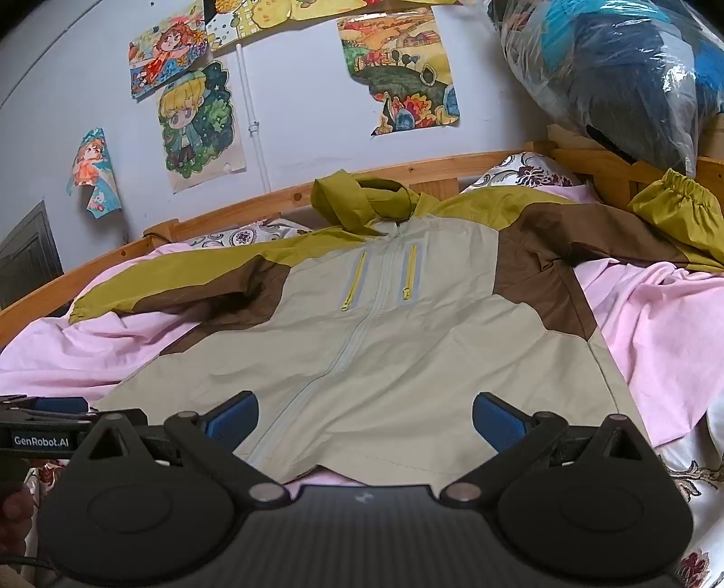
<question>I want to know how far pixel column 449, row 283 is from the camera. Use centimeters. Tell me briefly.</question>
<answer>About 50 centimetres from the camera.</answer>
<question>Let me know the depth of pixel column 126, row 427. Use centimeters. Tell me briefly.</question>
<answer>About 7 centimetres.</answer>
<question>Pixel column 456, row 411 or pixel column 359, row 278, farther from camera? Answer in a sentence.</question>
<answer>Pixel column 359, row 278 is further.</answer>
<question>For this image, is pixel column 400, row 43 less than 30 centimetres away from the camera? Reply YES or NO.</question>
<answer>NO</answer>
<question>which is deeper pixel column 123, row 370 or pixel column 571, row 406
Answer in a sentence.</question>
<answer>That's pixel column 123, row 370.</answer>
